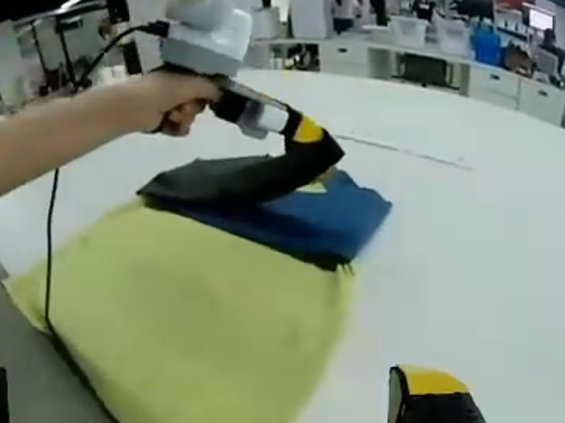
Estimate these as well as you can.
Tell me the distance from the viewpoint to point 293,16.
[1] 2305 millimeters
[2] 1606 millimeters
1
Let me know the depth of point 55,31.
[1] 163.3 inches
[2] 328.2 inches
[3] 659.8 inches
1
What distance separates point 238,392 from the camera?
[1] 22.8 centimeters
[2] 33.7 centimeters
1
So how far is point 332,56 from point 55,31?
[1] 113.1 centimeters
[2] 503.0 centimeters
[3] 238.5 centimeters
2
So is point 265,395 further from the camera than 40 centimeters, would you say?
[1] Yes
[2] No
2
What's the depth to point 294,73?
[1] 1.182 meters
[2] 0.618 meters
1
